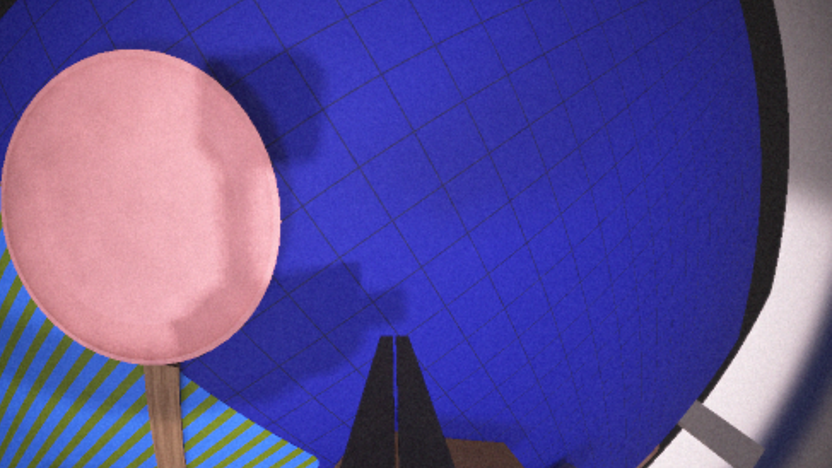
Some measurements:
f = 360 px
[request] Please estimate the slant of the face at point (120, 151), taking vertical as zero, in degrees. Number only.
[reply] 90
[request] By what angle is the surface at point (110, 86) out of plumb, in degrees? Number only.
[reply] 69
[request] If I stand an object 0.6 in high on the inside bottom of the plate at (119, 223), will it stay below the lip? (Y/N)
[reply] N
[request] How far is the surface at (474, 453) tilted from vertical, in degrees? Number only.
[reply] 0
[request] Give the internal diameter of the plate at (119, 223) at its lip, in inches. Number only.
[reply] 5.3
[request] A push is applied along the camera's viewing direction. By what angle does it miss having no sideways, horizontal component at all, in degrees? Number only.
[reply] 29
